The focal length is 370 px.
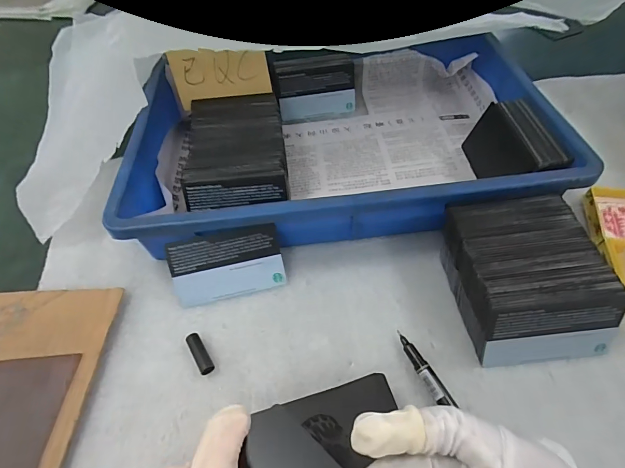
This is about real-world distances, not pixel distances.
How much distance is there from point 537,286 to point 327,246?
15.8cm

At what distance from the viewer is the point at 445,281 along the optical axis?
292 mm

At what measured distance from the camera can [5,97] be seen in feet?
1.588

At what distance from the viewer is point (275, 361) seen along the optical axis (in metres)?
0.268

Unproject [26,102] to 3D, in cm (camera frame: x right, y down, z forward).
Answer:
(-36.7, -16.9, 47.9)

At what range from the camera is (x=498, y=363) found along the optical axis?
0.823ft

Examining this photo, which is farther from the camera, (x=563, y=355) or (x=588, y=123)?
(x=588, y=123)

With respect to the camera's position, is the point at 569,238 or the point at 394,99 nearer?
the point at 569,238

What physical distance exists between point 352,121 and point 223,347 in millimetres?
280

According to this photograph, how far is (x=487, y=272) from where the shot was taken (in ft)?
0.796

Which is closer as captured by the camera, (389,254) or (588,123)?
(389,254)

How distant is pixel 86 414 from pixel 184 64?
30.7 cm

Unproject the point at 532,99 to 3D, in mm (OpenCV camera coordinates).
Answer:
(198, -121, 335)

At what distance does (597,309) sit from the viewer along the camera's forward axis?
23.2 centimetres

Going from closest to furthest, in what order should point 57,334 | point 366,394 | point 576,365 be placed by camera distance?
point 366,394, point 576,365, point 57,334

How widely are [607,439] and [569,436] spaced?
0.85 inches

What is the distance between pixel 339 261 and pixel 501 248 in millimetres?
123

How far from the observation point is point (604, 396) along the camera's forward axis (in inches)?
9.47

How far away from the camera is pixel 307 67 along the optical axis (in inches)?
15.75

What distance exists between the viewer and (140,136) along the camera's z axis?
1.089ft

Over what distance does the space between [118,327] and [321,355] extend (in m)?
0.156

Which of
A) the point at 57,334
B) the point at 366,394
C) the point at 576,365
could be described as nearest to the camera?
the point at 366,394

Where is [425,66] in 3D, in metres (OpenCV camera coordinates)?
(0.133, -0.198, 0.441)
